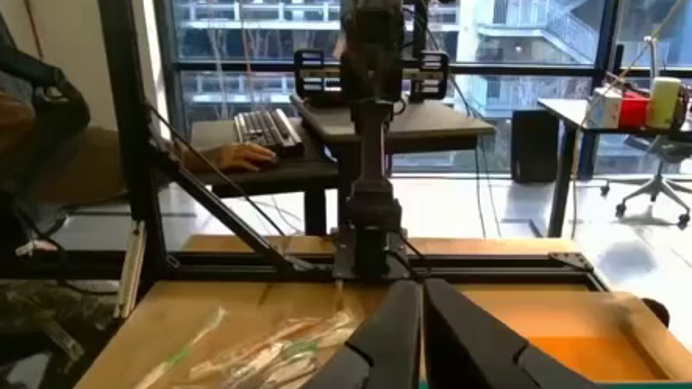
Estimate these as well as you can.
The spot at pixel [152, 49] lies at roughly 3.42 meters from the camera.
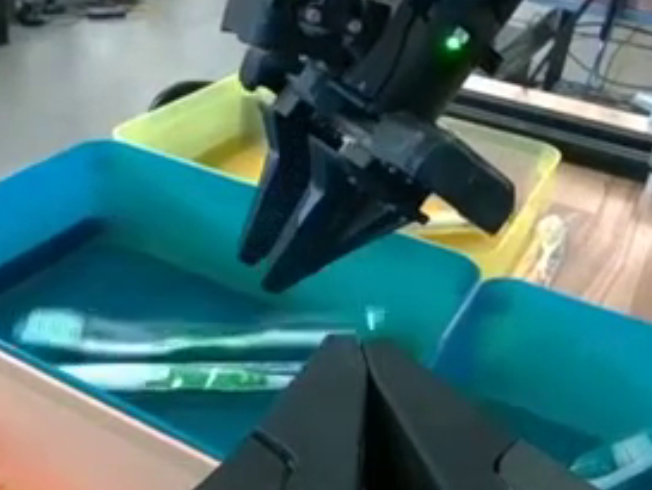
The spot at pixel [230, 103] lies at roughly 0.61 meters from the camera.
